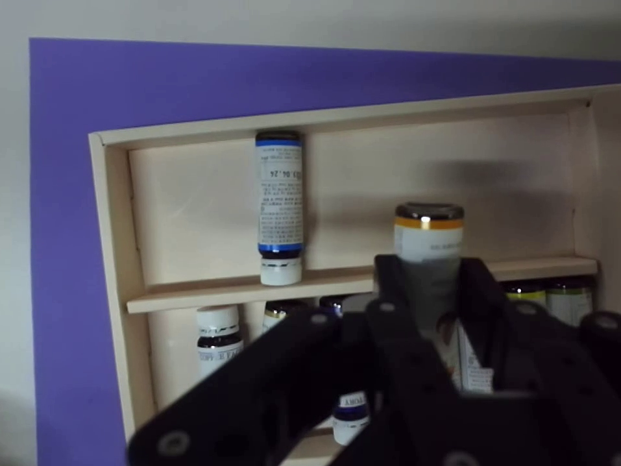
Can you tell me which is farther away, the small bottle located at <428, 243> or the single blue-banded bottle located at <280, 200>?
The single blue-banded bottle is further.
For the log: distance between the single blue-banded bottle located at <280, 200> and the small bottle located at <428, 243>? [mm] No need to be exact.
About 101 millimeters.
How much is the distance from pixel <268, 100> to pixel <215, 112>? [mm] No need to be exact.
30 millimeters
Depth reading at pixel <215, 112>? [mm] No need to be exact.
Looks like 266 millimeters.
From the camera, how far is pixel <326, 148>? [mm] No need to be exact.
259 millimeters from the camera.
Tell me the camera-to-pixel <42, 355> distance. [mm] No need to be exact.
Roughly 281 millimeters from the viewpoint.
